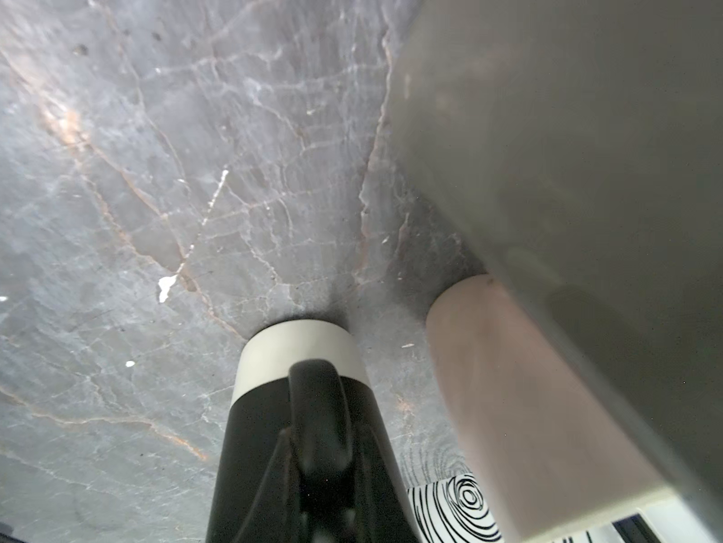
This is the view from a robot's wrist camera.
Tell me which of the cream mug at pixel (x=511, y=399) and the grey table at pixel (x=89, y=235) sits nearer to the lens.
grey table
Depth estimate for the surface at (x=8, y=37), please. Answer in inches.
2.6
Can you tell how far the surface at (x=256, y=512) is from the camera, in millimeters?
60
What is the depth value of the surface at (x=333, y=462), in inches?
3.0
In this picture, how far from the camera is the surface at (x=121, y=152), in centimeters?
8.8
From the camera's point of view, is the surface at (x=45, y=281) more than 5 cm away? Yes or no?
yes
